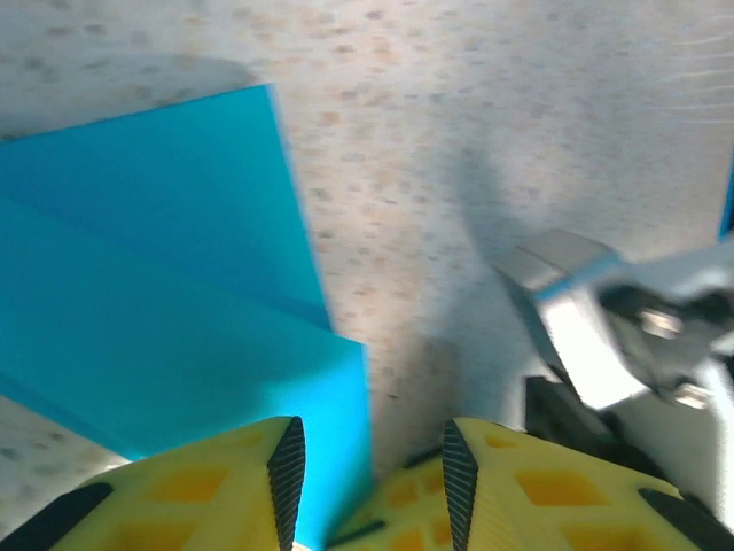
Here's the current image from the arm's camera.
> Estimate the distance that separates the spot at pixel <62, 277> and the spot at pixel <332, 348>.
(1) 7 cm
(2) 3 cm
(1) 7 cm
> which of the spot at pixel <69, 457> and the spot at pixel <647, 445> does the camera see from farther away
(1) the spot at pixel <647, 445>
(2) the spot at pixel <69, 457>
(1) the spot at pixel <647, 445>
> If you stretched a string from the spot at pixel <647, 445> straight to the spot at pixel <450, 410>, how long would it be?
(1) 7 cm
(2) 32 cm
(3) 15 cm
(1) 7 cm
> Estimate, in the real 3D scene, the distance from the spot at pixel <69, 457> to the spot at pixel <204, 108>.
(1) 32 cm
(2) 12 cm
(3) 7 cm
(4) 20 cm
(3) 7 cm
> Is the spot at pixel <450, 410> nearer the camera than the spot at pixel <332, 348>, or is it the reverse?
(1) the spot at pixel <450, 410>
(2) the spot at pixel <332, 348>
(2) the spot at pixel <332, 348>
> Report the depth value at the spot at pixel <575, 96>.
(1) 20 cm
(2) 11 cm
(1) 20 cm
